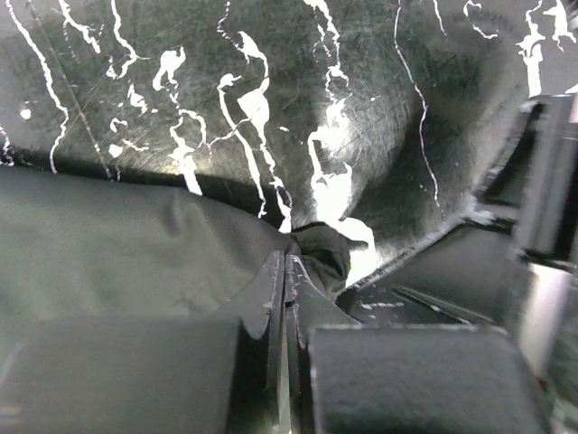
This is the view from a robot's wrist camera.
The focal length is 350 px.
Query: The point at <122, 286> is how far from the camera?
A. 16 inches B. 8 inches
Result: B
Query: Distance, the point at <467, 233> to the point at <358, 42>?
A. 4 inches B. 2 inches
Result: A
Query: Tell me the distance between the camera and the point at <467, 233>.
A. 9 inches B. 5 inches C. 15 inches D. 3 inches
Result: B
